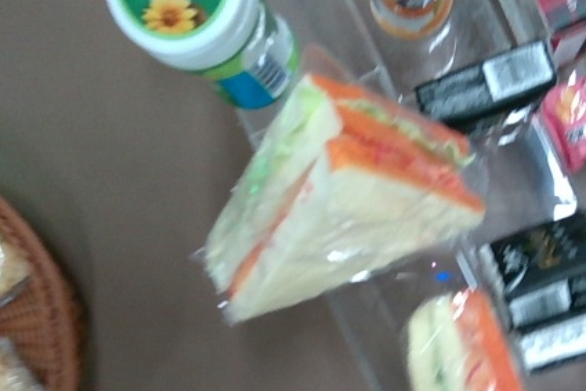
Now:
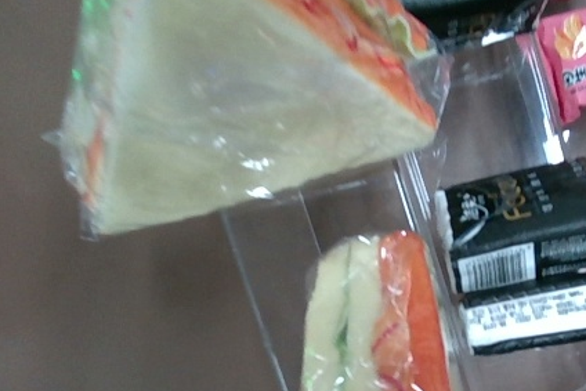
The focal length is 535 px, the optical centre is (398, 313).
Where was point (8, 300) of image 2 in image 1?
[126, 375]
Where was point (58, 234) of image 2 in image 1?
[161, 315]
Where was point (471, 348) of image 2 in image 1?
[528, 370]
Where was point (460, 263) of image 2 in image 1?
[512, 305]
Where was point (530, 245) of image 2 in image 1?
[563, 282]
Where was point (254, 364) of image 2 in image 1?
out of view
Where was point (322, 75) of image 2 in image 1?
[414, 206]
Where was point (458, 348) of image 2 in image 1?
[518, 372]
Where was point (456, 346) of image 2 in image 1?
[517, 370]
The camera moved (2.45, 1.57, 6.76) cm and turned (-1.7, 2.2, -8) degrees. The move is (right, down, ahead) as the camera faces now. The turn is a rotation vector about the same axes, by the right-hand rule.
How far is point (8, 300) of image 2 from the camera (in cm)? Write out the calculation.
In image 1: (126, 375)
Lens distortion: small
Without the rotation = (126, 375) rotated by (1.7, -2.2, 8) degrees = (95, 320)
Shift in x = 95 - 8 = 87 px
Pixels from centre = 95 - 398 = -303 px
Depth = (focal length * move right - pixels from centre * move ahead) / shift = (535 * 2.45 - (-303) * 6.76) / 87 = (1310.75 - (-2048.28)) / 87 = 3359.03 / 87 = 38.6 cm
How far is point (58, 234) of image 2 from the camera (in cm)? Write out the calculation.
In image 1: (161, 315)
Lens distortion: small
Without the rotation = (161, 315) rotated by (1.7, -2.2, 8) degrees = (139, 264)
Shift in x = 139 - 58 = 81 px
Pixels from centre = 139 - 398 = -259 px
Depth = (focal length * move right - pixels from centre * move ahead) / shift = (535 * 2.45 - (-259) * 6.76) / 81 = (1310.75 - (-1750.84)) / 81 = 3061.59 / 81 = 37.8 cm
